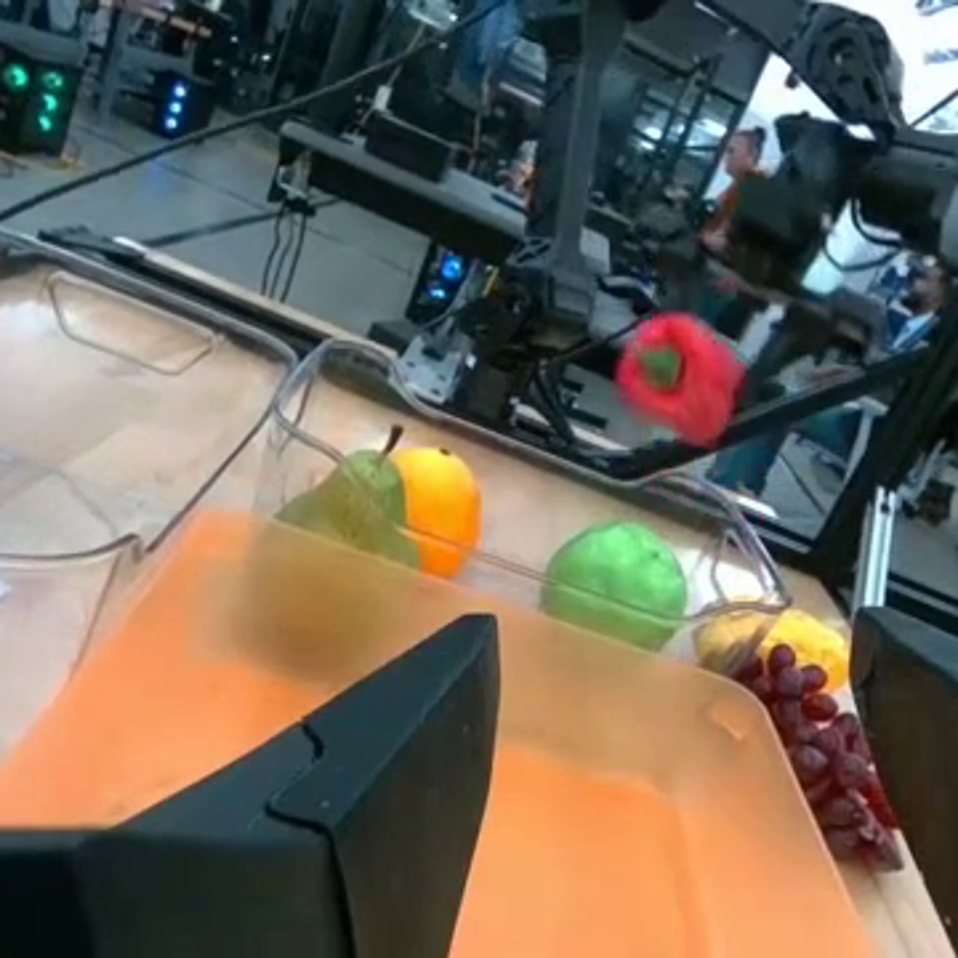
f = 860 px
(1) If you nudge a selection box from the red pepper at (679, 368) to the green pear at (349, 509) on this image using arrow keys, do you press right or left? Answer in JSON.
Solution: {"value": "left"}
(2) If the red pepper at (679, 368) and the green pear were accidentally swapped, on which side of the green pear would the red pepper at (679, 368) then be, right or left? Answer in JSON.
Solution: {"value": "left"}
